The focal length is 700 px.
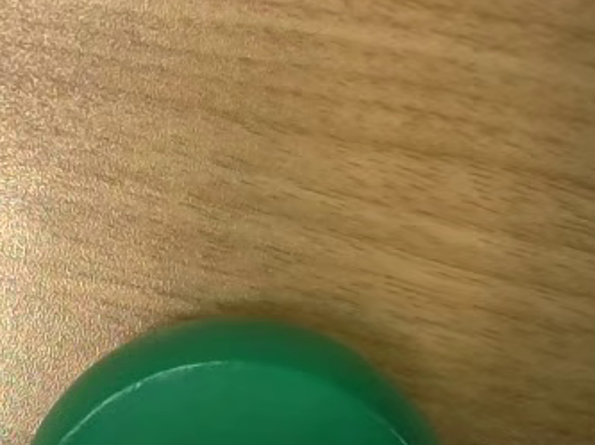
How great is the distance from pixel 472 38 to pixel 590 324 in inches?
1.68

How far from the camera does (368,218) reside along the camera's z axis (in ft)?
0.319

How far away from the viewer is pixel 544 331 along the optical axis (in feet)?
0.328

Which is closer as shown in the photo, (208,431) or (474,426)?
(208,431)

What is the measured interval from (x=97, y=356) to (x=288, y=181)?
0.037 metres

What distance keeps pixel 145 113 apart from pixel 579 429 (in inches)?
2.99

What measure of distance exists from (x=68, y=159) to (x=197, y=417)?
41 millimetres

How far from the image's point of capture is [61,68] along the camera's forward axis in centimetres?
9.4

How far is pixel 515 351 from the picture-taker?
0.327ft

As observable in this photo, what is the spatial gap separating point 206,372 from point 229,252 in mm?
23

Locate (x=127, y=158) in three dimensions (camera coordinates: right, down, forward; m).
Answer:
(-0.023, -0.009, 0.095)

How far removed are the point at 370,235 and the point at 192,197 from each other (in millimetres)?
25

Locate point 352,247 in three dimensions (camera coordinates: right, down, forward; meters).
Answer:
(0.007, 0.004, 0.097)

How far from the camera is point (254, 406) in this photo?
0.255ft

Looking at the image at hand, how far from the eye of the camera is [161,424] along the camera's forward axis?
77 mm

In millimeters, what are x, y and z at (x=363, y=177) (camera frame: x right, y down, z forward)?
(9, -6, 97)

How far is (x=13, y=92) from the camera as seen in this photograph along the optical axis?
0.093 metres

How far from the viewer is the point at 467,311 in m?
0.099

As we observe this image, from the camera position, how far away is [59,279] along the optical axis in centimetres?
9.5

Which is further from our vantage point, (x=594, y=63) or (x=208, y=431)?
(x=594, y=63)
